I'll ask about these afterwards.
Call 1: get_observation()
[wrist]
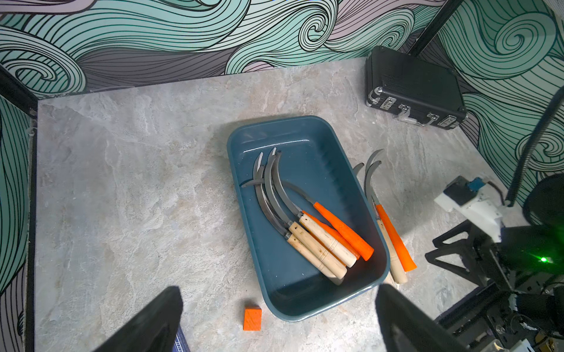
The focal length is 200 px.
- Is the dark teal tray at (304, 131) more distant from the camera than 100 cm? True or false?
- false
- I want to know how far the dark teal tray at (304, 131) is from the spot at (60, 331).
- It comes to 55.3 cm.
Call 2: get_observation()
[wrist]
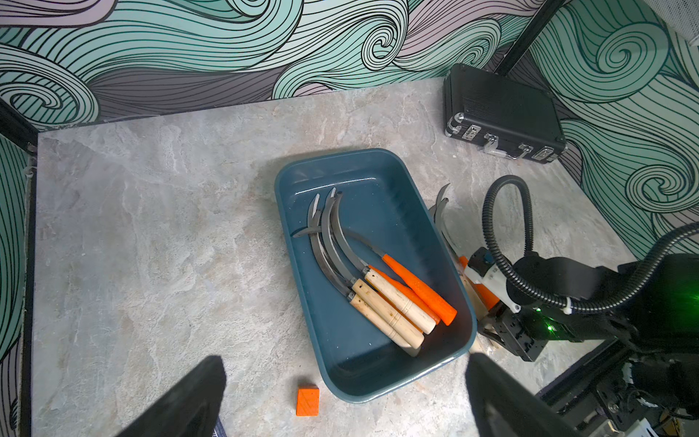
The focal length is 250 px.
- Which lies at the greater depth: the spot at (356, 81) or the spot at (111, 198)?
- It would be the spot at (356, 81).
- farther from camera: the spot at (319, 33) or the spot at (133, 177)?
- The spot at (319, 33), I'd say.
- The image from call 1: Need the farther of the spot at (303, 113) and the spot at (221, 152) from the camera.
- Farther: the spot at (303, 113)
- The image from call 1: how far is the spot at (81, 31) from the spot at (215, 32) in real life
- They're about 25.6 cm apart.
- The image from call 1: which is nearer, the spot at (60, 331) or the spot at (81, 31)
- It looks like the spot at (60, 331) is nearer.
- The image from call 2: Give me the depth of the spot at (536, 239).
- Roughly 54.8 cm from the viewpoint.
